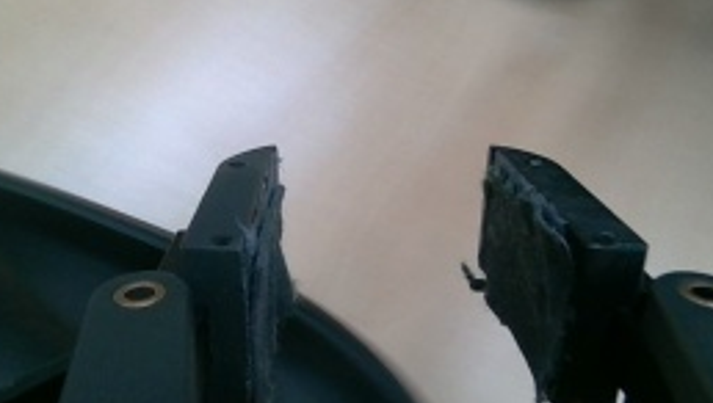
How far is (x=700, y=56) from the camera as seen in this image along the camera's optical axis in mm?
309

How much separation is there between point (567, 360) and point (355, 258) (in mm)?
114

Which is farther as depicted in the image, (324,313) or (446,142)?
(446,142)

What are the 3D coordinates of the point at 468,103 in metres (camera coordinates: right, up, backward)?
(0.043, 0.038, -0.236)

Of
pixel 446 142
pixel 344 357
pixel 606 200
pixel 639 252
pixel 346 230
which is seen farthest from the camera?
pixel 606 200

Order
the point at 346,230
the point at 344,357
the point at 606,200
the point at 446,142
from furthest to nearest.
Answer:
the point at 606,200
the point at 446,142
the point at 346,230
the point at 344,357

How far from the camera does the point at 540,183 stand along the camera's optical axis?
0.094 metres

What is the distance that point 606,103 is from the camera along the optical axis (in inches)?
10.54

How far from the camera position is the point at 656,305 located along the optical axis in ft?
0.240

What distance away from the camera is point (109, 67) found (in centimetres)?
18.3

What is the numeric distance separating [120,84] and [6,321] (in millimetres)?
83

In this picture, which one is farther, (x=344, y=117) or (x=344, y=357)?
(x=344, y=117)

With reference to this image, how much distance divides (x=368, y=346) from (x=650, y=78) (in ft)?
0.648

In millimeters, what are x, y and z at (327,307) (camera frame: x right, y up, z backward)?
(-9, -32, -183)

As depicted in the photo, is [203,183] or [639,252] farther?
[203,183]

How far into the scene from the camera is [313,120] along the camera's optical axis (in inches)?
8.09

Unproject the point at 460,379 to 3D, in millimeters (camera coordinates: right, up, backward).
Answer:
(32, -56, -192)

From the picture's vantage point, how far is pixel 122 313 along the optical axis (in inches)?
2.68

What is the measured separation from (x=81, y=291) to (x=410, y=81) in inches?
5.40

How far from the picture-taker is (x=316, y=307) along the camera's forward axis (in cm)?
18.1

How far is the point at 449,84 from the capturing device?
235mm

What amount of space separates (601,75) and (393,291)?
0.152m

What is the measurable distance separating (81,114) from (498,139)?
0.493 feet
